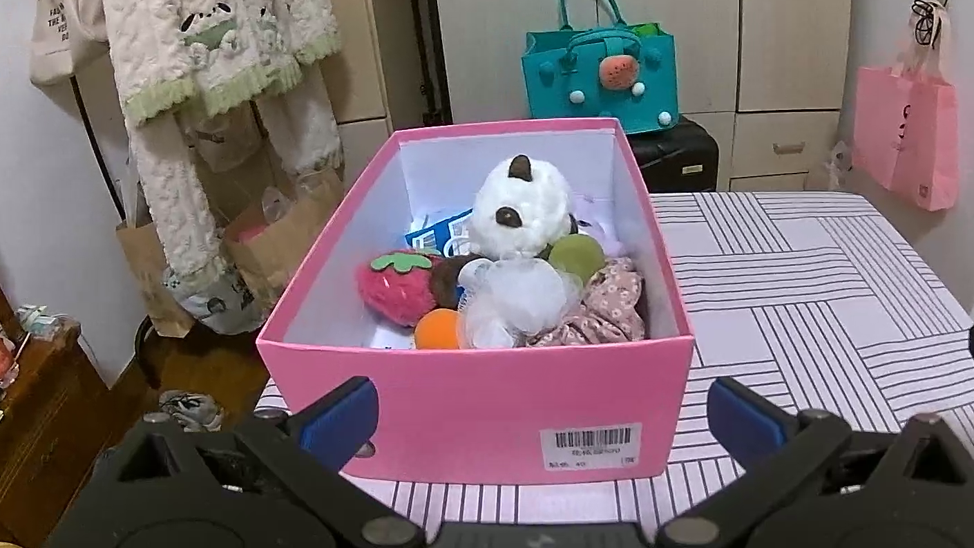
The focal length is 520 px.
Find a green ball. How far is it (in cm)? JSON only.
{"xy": [576, 256], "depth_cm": 36.4}
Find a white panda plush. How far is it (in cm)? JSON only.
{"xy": [522, 211], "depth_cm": 35.5}
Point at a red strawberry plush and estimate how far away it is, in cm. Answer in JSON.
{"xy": [393, 285], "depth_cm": 35.5}
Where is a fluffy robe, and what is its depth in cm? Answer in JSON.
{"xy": [213, 21], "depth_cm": 69.3}
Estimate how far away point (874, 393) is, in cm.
29.7
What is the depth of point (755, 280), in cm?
41.6
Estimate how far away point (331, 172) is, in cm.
116.6
